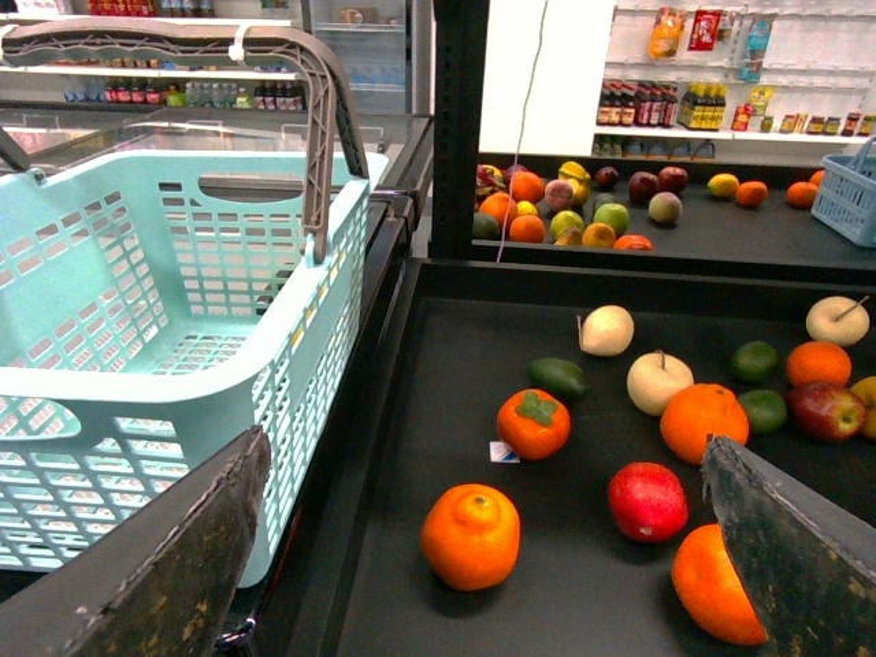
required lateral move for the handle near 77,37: Left
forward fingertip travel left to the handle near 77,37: 268 millimetres
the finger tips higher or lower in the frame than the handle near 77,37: Lower
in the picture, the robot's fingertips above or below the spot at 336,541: Above
